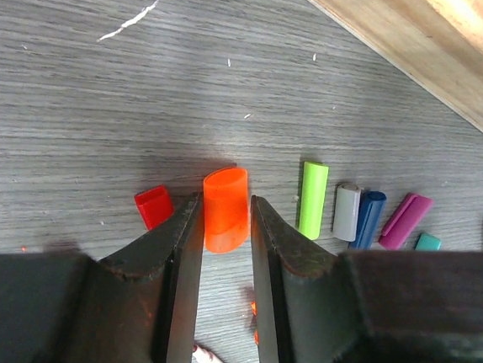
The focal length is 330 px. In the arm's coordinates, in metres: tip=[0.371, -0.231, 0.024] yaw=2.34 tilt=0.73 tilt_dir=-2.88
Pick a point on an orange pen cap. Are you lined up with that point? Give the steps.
Orange pen cap: pixel (225, 185)
Where the gripper would land, going straight down: (226, 201)
Gap right in the image ≈ -0.004 m
Gap up in the image ≈ 0.011 m
Image right, in the arm's axes = (cos(yaw), sin(yaw)) = (cos(2.34), sin(2.34)) = (-0.696, 0.718)
Image up, in the arm's axes = (-sin(yaw), cos(yaw)) = (-0.718, -0.696)
Move = gap right × image right + gap up × image up = -0.004 × (-0.696, 0.718) + 0.011 × (-0.718, -0.696) = (-0.005, -0.011) m
Target = tip + move = (0.371, -0.231) + (-0.005, -0.011) = (0.366, -0.242) m
Length of the move = √((-0.005)² + (-0.011)²) = 0.012 m
Lined up (within 0.02 m)? 0.012 < 0.02, so yes
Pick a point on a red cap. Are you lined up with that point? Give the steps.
Red cap: pixel (155, 205)
Where the gripper would land, going straight down: (226, 201)
Gap right in the image ≈ -0.033 m
Gap up in the image ≈ 0.004 m
Image right, in the arm's axes = (cos(yaw), sin(yaw)) = (cos(2.34), sin(2.34)) = (-0.696, 0.718)
Image up, in the arm's axes = (-sin(yaw), cos(yaw)) = (-0.718, -0.696)
Move = gap right × image right + gap up × image up = -0.033 × (-0.696, 0.718) + 0.004 × (-0.718, -0.696) = (0.020, -0.026) m
Target = tip + move = (0.371, -0.231) + (0.020, -0.026) = (0.391, -0.257) m
Length of the move = √(0.020² + (-0.026)²) = 0.033 m
Lined up (within 0.02 m)? 0.033 ≥ 0.02, so no
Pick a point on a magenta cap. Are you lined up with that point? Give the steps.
Magenta cap: pixel (416, 205)
Where the gripper would land, going straight down: (226, 201)
Gap right in the image ≈ 0.125 m
Gap up in the image ≈ -0.020 m
Image right, in the arm's axes = (cos(yaw), sin(yaw)) = (cos(2.34), sin(2.34)) = (-0.696, 0.718)
Image up, in the arm's axes = (-sin(yaw), cos(yaw)) = (-0.718, -0.696)
Move = gap right × image right + gap up × image up = 0.125 × (-0.696, 0.718) + (-0.020) × (-0.718, -0.696) = (-0.073, 0.104) m
Target = tip + move = (0.371, -0.231) + (-0.073, 0.104) = (0.298, -0.127) m
Length of the move = √((-0.073)² + 0.104²) = 0.127 m
Lined up (within 0.02 m)? 0.127 ≥ 0.02, so no
